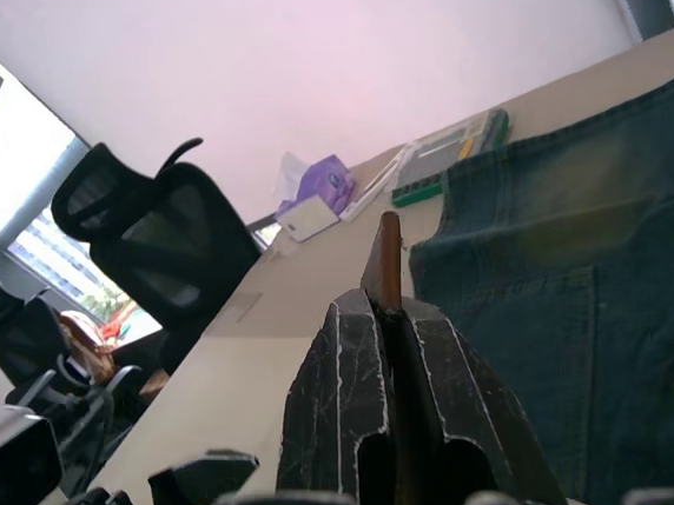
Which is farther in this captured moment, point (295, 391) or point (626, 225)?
point (626, 225)

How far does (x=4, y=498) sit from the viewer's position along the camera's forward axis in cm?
19.8

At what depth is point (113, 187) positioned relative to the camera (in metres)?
1.009

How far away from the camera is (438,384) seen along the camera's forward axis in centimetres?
6.3

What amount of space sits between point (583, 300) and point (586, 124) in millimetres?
226

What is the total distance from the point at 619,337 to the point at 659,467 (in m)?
0.078

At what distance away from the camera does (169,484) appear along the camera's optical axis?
230 mm

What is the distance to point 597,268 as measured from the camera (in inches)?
11.89

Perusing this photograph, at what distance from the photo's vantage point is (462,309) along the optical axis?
367mm

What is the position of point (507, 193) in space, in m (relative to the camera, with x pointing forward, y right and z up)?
(0.441, 0.164, 0.056)

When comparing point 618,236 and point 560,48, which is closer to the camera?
point 618,236

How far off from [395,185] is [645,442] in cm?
50.0

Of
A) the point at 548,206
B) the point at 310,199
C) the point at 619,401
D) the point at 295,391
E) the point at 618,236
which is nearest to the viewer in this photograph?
the point at 295,391

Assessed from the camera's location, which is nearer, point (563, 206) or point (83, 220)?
point (563, 206)

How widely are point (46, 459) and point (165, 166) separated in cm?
87.6

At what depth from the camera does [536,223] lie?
0.366 m

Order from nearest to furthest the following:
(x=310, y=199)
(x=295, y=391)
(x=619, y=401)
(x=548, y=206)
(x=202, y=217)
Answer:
(x=295, y=391)
(x=619, y=401)
(x=548, y=206)
(x=310, y=199)
(x=202, y=217)

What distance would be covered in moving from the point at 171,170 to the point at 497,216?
2.490 feet

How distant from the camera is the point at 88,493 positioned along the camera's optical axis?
0.747 ft

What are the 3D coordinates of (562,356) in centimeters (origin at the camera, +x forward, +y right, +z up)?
(27.3, 13.6, -6.2)

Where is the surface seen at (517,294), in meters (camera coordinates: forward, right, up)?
(0.338, 0.134, -0.032)

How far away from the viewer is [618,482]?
7.93 inches

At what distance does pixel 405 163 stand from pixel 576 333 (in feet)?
1.499
